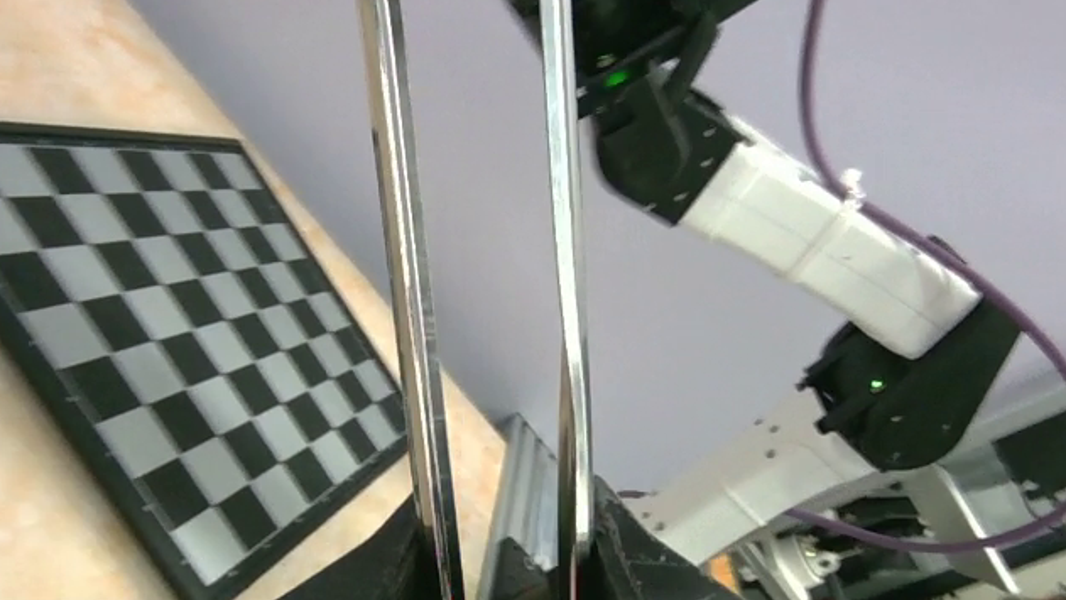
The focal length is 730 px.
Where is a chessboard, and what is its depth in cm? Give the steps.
Location: (125, 257)
Endpoints: (37, 125), (315, 528)
Size in the image = sqrt((315 - 37)^2 + (528 - 125)^2) = 490 px
Real size ≈ 31.6 cm
Distance from the camera = focal length * real size / size in the image = 730 * 31.6 / 490 = 47.1 cm
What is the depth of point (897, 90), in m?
0.67
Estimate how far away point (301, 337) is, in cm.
58.8
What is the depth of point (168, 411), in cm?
43.9
